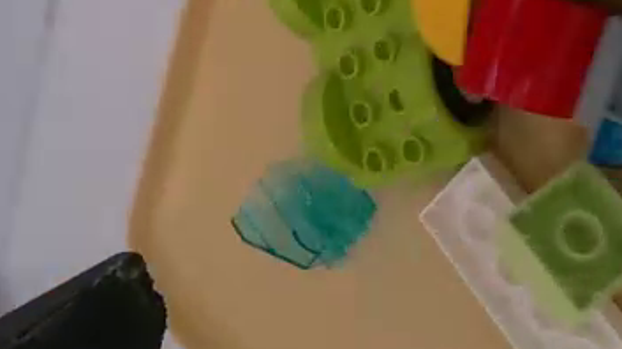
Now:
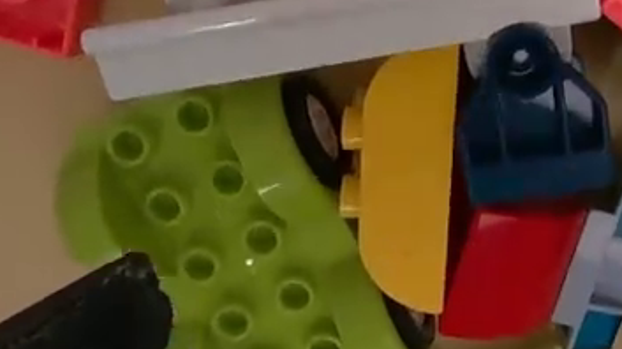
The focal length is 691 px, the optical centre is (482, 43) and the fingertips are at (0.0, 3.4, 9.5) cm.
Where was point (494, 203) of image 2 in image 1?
out of view
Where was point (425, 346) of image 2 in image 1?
[471, 117]
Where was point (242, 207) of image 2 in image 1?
out of view
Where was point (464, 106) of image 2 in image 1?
out of view
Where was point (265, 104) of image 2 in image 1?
out of view
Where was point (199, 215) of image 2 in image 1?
out of view
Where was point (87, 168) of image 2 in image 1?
out of view
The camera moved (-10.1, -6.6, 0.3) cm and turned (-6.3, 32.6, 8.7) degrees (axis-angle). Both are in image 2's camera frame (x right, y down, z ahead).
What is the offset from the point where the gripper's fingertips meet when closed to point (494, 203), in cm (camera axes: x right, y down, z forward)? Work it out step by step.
Match in image 1: out of view, so can't triangulate
Depth by eye ≈ 15.3 cm
Right of the camera = (x − centre x) × depth ÷ focal length = (494 − 482) × 15.3 ÷ 691 = 0.3 cm
Down from the camera = (y − centre y) × depth ÷ focal length = (203 − 43) × 15.3 ÷ 691 = 3.5 cm
From the fingertips = (right, down, depth) − fingertips = (0.3, 3.5, 15.3) − (0.0, 3.4, 9.5) = (0.3, 0.1, 5.8) cm
Between the fingers? no
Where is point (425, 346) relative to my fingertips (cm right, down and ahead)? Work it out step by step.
Match in image 1: (471, 117)
Lens distortion: small
Without the rotation = (471, 117) rotated by (6.3, -32.6, -8.7) degrees = (36, 81)
Shift in x = 36 − 425 = -389 px
Pixels from centre = 36 − 482 = -446 px
Depth = (focal length × move right − pixels from centre × move ahead) ÷ shift = (691 × (-10.1) − (-446) × 0.3) ÷ (-389) = (-6979.1 − (-133.8)) ÷ (-389) = -6845.3 ÷ (-389) = 17.6 cm
Right of the camera = (x − centre x) × depth ÷ focal length = (425 − 482) × 17.6 ÷ 691 = -1.5 cm
Down from the camera = (y − centre y) × depth ÷ focal length = (346 − 43) × 17.6 ÷ 691 = 7.7 cm
From the fingertips = (right, down, depth) − fingertips = (-1.5, 7.7, 17.6) − (0.0, 3.4, 9.5) = (-1.5, 4.3, 8.1) cm
Between the fingers? no
